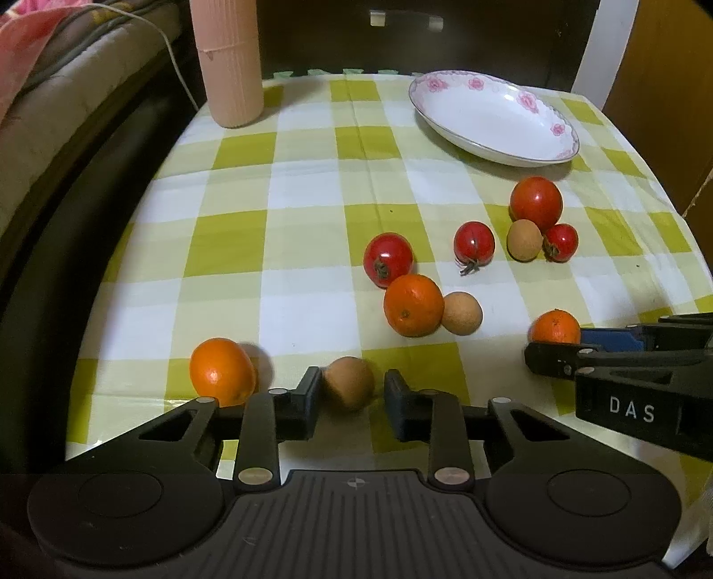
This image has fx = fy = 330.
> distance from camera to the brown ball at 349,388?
5.7 in
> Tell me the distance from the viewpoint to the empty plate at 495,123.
12.0 in
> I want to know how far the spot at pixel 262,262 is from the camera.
8.3 in
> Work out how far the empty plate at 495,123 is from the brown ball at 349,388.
12.8 in
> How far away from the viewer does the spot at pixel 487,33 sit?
12.3 in
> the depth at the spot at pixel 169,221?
8.9 in
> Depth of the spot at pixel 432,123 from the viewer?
10.0 in
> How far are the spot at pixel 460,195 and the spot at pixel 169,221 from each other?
9.2 in
